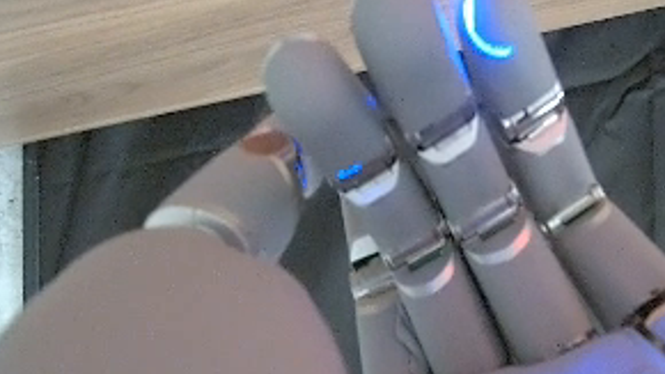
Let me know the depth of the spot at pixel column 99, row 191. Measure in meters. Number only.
0.704
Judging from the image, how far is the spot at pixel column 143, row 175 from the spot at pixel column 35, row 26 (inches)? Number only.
10.2
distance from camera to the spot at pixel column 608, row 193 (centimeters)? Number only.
46.4
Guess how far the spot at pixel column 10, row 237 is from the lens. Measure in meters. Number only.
0.795
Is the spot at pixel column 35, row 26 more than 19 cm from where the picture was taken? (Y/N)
Y
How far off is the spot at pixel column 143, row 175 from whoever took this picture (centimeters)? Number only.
67.3
